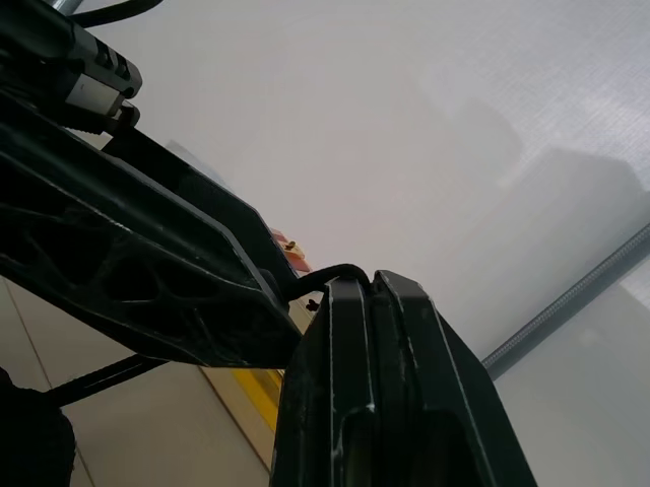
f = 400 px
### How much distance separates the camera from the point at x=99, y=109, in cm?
About 10.5 cm from the camera.

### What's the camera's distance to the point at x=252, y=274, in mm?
76 mm from the camera.

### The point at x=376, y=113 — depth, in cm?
The camera is 62.0 cm from the point at x=376, y=113.

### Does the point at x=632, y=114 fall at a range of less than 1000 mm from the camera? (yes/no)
Yes.

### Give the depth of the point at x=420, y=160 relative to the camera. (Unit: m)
It's 0.632 m away.

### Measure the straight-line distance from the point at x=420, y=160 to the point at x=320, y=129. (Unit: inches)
approx 6.5 in

